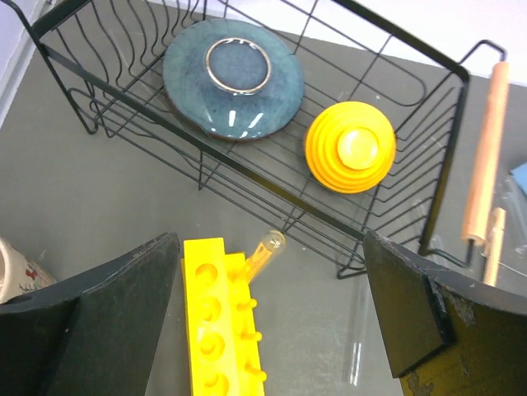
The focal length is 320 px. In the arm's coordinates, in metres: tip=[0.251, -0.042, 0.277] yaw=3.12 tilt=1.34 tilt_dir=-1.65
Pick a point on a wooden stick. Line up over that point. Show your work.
Wooden stick: pixel (478, 206)
Spot straight below the gripper: (226, 299)
Error right in the image ≈ 0.202 m
Error up in the image ≈ 0.068 m
Image right, in the arm's axes = (cos(yaw), sin(yaw)) = (cos(3.12), sin(3.12)) = (-1.000, 0.022)
Image up, in the arm's axes = (-sin(yaw), cos(yaw)) = (-0.022, -1.000)
Move = error right · image right + error up · image up = 0.202 · (-1.000, 0.022) + 0.068 · (-0.022, -1.000) = (-0.203, -0.064) m
Target = tip + move = (0.251, -0.042) + (-0.203, -0.064) = (0.048, -0.106) m
Length of the move = √((-0.203)² + (-0.064)²) = 0.213 m
Lined up before moving (within 0.02 m)? 0.213 ≥ 0.02, so no
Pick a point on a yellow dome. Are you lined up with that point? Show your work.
Yellow dome: pixel (350, 139)
Spot straight below the gripper: (226, 299)
Error right in the image ≈ 0.142 m
Error up in the image ≈ 0.197 m
Image right, in the arm's axes = (cos(yaw), sin(yaw)) = (cos(3.12), sin(3.12)) = (-1.000, 0.022)
Image up, in the arm's axes = (-sin(yaw), cos(yaw)) = (-0.022, -1.000)
Move = error right · image right + error up · image up = 0.142 · (-1.000, 0.022) + 0.197 · (-0.022, -1.000) = (-0.146, -0.194) m
Target = tip + move = (0.251, -0.042) + (-0.146, -0.194) = (0.105, -0.236) m
Length of the move = √((-0.146)² + (-0.194)²) = 0.243 m
Lined up (within 0.02 m)? 0.243 ≥ 0.02, so no
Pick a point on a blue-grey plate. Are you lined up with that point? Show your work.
Blue-grey plate: pixel (233, 77)
Spot straight below the gripper: (226, 299)
Error right in the image ≈ -0.007 m (measured parallel to the ground, though from here the point appears right of the landing spot)
Error up in the image ≈ 0.298 m
Image right, in the arm's axes = (cos(yaw), sin(yaw)) = (cos(3.12), sin(3.12)) = (-1.000, 0.022)
Image up, in the arm's axes = (-sin(yaw), cos(yaw)) = (-0.022, -1.000)
Move = error right · image right + error up · image up = -0.007 · (-1.000, 0.022) + 0.298 · (-0.022, -1.000) = (0.000, -0.298) m
Target = tip + move = (0.251, -0.042) + (0.000, -0.298) = (0.251, -0.340) m
Length of the move = √(0.000² + (-0.298)²) = 0.298 m
Lined up (within 0.02 m)? 0.298 ≥ 0.02, so no
